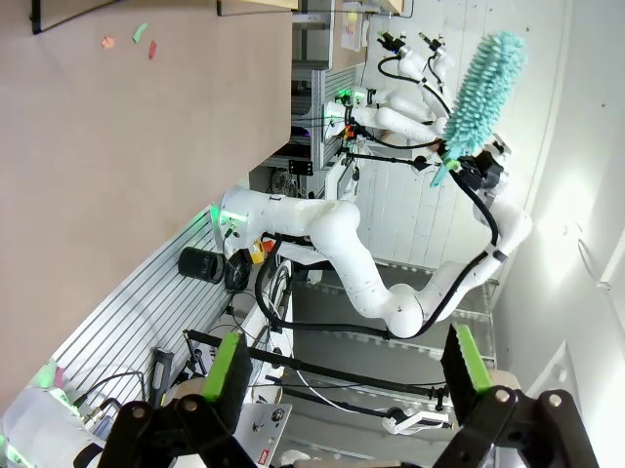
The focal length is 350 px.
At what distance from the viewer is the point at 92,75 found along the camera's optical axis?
34.7 centimetres

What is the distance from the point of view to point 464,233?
3.60 m

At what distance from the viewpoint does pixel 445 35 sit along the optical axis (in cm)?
269.1

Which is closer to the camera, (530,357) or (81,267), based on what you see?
(81,267)

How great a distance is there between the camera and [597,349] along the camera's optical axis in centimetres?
163.3

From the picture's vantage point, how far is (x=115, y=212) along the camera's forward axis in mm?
456

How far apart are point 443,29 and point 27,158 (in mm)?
3396

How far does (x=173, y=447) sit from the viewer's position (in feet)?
0.31

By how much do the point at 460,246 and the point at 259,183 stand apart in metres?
2.52

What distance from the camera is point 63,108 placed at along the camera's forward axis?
0.32 m

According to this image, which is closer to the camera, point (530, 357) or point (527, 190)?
point (530, 357)

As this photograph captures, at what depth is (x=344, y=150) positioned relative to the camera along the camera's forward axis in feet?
7.57

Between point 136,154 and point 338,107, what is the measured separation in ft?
5.65

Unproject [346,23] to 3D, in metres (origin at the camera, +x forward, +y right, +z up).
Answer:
(1.808, 0.163, 1.347)

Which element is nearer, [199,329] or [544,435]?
[544,435]

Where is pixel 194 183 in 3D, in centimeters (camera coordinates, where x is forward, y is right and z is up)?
(65.6, -24.4, 12.9)

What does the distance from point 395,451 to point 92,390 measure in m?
2.45
